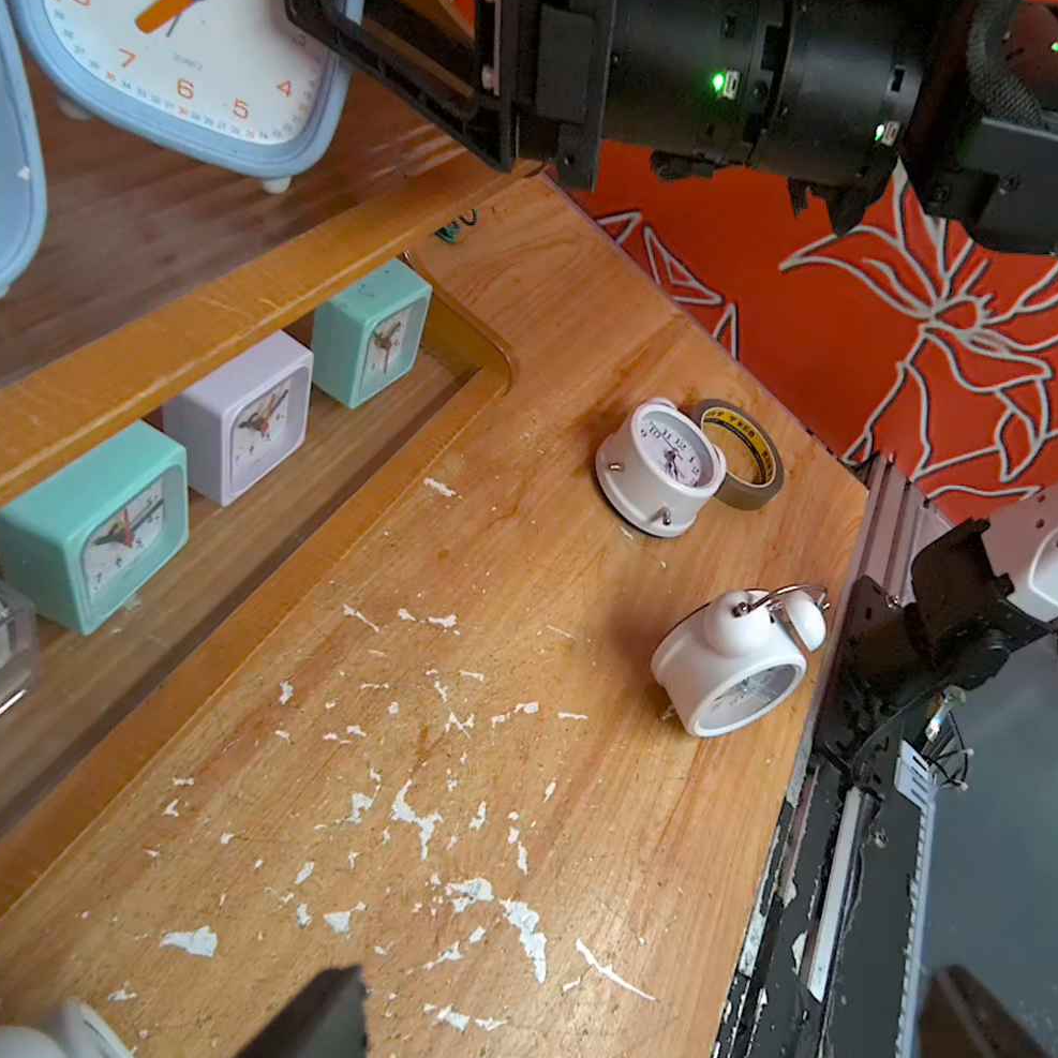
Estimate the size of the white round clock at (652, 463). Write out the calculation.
Actual span ≈ 7.6 cm
Endpoints: (618, 429), (699, 509)
Span in pixels = √((699 - 618)² + (509 - 429)²) = 114 px
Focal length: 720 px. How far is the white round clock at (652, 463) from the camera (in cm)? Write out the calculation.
Distance from the camera = focal length · actual span / span in pixels = 720 · 7.6 / 114 = 48.0 cm
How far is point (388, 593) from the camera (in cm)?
39.0
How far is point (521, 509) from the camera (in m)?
0.47
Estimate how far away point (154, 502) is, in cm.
28.0
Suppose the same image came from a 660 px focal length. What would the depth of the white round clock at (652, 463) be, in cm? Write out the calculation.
Distance from the camera = focal length · actual span / span in pixels = 660 · 7.6 / 114 = 44.0 cm
